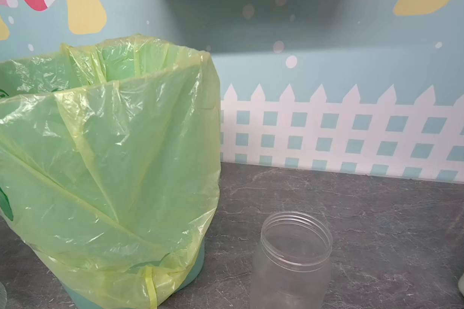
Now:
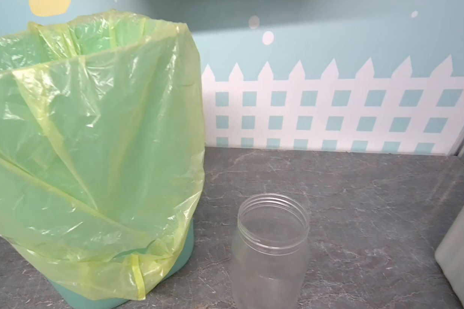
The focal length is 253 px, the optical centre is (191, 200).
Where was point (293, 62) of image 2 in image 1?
[315, 85]
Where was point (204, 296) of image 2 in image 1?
[221, 308]
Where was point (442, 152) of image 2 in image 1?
out of view
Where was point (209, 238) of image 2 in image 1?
[227, 252]
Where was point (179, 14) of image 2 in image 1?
[205, 36]
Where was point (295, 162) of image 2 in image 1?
[314, 182]
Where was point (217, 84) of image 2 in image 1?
[239, 103]
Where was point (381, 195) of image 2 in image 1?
[402, 221]
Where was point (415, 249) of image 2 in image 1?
[437, 277]
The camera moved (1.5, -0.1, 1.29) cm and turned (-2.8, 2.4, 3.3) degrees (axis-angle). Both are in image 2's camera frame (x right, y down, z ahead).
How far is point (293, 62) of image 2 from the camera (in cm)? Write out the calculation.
Same point in image 1: (315, 85)
Lens distortion: small, but non-square pixels can throw off triangulation
Estimated depth ≈ 50.1 cm
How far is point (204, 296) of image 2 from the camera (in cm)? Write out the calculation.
Same point in image 1: (221, 308)
Lens distortion: small, but non-square pixels can throw off triangulation
Estimated depth ≈ 31.9 cm
